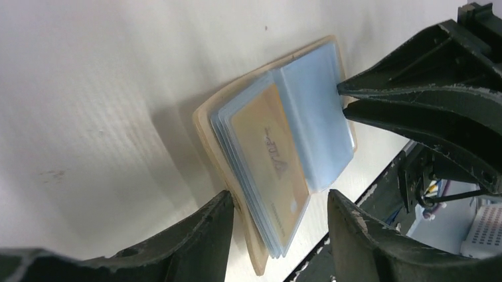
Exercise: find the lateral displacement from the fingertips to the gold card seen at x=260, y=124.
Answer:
Approximately 10 mm to the left.
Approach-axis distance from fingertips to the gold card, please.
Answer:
35 mm along the approach axis.
